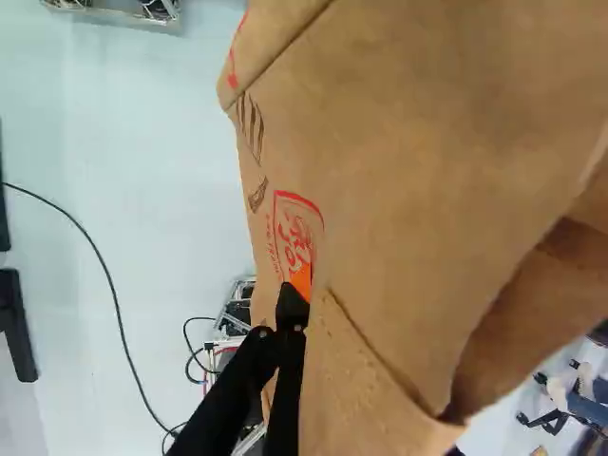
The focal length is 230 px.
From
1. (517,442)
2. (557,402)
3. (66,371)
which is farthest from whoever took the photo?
(517,442)

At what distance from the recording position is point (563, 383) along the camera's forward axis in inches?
61.43

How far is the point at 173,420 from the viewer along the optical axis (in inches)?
50.24

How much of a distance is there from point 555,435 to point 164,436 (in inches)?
118.55

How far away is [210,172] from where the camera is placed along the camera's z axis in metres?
1.056

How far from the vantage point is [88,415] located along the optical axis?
1.184m

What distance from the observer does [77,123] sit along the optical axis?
93.4 centimetres

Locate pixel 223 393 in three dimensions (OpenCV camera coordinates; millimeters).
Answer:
(-37, 66, 94)

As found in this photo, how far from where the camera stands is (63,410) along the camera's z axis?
115.4 centimetres

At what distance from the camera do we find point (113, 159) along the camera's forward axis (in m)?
0.983

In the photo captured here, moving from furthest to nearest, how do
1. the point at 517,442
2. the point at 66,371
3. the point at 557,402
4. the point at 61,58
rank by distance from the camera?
1. the point at 517,442
2. the point at 557,402
3. the point at 66,371
4. the point at 61,58

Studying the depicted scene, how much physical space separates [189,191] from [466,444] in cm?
250.4

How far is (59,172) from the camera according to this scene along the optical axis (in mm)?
957

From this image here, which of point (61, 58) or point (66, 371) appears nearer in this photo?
point (61, 58)

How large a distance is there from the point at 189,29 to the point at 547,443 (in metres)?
3.759

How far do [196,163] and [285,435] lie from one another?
1.168m

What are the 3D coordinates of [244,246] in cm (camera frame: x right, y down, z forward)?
(-34.6, 4.7, 114.6)

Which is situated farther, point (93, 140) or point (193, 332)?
point (193, 332)

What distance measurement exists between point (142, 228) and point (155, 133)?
434 millimetres

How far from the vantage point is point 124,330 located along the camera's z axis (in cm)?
113.4

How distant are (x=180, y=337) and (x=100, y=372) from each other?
457 millimetres

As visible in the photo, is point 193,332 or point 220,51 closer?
point 220,51

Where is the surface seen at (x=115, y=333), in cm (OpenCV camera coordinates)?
(-99.9, 48.9, 112.8)
